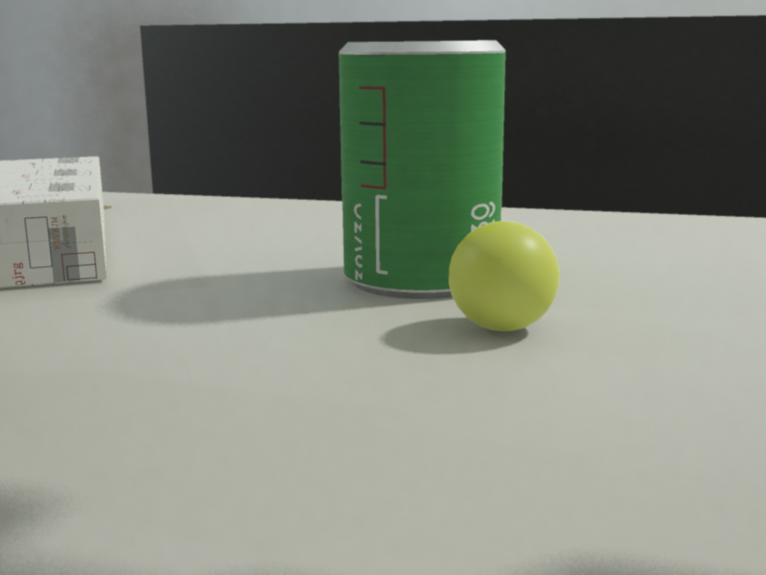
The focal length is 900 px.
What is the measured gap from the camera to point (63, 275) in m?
0.426

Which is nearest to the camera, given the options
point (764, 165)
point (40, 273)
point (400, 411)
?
point (400, 411)

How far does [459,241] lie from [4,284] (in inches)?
8.33

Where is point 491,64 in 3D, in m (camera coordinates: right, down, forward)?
(0.046, -0.095, 0.383)

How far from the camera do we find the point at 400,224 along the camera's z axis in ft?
1.277

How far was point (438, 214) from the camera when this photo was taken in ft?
1.269

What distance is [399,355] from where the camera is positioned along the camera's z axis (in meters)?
0.329

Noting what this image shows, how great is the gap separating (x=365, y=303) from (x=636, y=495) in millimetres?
188

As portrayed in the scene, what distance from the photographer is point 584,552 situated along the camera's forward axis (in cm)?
20.1

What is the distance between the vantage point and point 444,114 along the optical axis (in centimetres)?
37.6

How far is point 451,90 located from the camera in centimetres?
37.5

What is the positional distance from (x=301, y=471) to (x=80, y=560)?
2.43 inches

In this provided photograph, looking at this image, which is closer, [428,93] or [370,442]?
[370,442]

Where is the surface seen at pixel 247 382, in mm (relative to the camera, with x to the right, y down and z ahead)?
(-46, 32, 304)

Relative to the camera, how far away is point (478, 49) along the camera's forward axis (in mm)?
377

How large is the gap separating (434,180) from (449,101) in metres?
0.033

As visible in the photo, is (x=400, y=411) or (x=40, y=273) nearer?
(x=400, y=411)
